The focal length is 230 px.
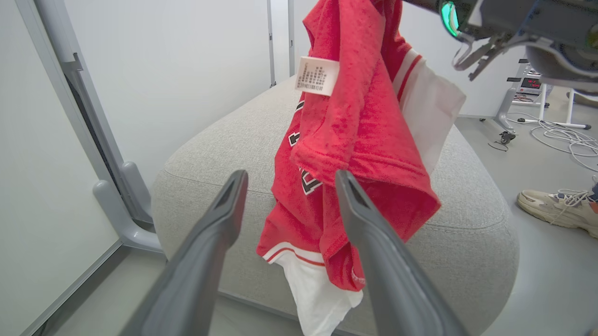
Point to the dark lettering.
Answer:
(307, 183)

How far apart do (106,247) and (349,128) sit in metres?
0.668

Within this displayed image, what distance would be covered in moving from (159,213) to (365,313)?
13.78 inches

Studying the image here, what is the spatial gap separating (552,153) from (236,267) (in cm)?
165.7

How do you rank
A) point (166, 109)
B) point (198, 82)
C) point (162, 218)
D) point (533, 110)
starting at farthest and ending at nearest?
point (533, 110) → point (198, 82) → point (166, 109) → point (162, 218)

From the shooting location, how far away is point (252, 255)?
1.091 ft

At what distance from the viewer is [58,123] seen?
41.0cm

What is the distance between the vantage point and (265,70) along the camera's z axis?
4.341 feet

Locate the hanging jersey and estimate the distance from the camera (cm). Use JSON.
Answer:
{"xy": [355, 140], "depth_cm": 14.4}

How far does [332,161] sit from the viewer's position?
13.8 cm

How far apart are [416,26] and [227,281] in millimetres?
1322

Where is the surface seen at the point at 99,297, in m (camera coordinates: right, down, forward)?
(-0.468, 0.306, 0.526)

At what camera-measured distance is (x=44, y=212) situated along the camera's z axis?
407mm

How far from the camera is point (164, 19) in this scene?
611 millimetres

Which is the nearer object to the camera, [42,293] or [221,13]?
[42,293]

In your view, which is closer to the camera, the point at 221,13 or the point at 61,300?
the point at 61,300

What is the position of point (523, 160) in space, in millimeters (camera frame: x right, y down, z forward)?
(1105, -35, 1104)

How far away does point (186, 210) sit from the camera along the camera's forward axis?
34.5 centimetres

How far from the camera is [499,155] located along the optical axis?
1.157m
